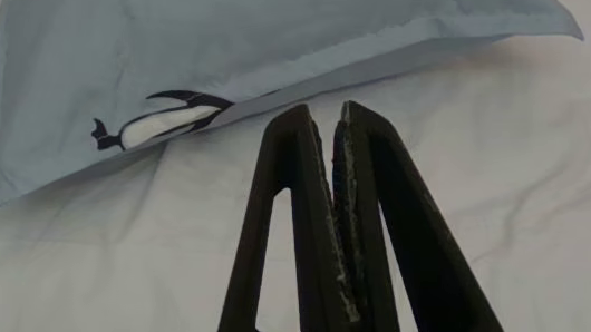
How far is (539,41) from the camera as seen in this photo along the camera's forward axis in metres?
0.574

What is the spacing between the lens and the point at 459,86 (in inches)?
20.95

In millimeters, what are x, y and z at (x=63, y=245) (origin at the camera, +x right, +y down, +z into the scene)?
(-136, 47, 419)

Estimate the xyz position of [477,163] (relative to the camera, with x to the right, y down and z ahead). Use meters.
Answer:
(0.118, -0.002, 0.472)

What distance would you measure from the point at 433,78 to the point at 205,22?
196 mm

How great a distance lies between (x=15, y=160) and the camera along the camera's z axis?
1.311 feet

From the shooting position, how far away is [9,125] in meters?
0.407

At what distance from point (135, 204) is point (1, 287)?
3.53 inches

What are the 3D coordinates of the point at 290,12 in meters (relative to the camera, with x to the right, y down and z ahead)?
(-0.004, -0.092, 0.430)

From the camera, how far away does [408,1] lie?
45.1 centimetres

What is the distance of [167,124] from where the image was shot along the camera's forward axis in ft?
1.383

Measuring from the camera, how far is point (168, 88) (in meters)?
0.421

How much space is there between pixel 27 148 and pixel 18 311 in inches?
3.54

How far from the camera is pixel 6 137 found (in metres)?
0.405

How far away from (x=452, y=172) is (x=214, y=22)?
178mm

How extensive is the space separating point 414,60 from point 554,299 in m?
0.183

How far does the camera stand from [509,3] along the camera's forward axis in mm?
456

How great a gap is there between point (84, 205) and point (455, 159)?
0.783 feet
